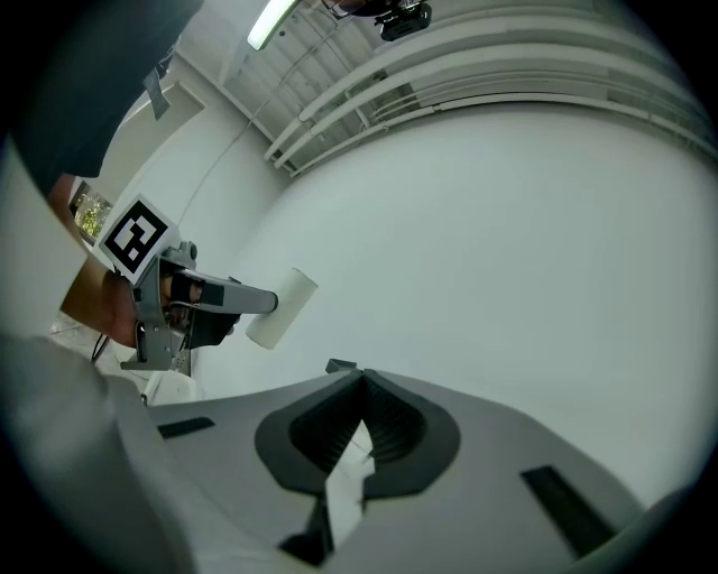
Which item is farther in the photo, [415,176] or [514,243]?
[415,176]

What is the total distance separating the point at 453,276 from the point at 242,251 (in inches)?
76.64

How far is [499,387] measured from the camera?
0.20 metres

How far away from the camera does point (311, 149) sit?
168.9 centimetres

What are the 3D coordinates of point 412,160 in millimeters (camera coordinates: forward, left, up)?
(638, -220, 563)

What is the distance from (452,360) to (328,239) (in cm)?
58.9

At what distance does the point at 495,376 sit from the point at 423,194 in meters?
0.53

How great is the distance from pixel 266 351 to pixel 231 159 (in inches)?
94.60

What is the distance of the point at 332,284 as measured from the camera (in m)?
0.51

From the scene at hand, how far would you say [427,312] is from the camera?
326mm

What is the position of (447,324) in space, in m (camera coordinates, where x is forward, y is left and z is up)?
(0.297, -0.159, -0.072)

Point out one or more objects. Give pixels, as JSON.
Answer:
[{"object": "tube", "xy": [279, 309]}]

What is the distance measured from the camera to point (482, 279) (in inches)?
11.59

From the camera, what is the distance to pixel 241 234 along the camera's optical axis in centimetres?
169.6

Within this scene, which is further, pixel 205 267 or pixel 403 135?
pixel 205 267

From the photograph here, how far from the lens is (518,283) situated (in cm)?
25.3

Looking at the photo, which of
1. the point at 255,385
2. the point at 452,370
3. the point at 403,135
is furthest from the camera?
the point at 403,135

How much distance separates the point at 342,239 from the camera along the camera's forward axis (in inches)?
23.57
